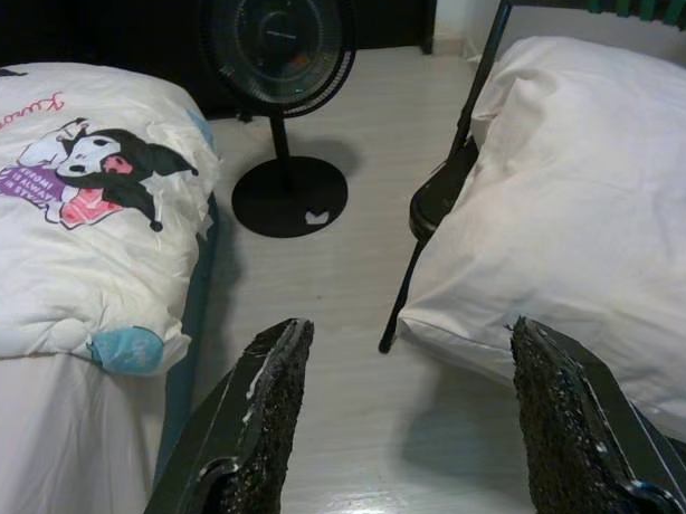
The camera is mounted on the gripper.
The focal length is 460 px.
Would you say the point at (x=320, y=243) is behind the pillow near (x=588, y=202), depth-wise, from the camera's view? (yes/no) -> Yes.
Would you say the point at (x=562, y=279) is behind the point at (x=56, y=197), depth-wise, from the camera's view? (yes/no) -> No.
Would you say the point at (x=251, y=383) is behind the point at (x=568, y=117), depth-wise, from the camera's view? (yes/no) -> No.
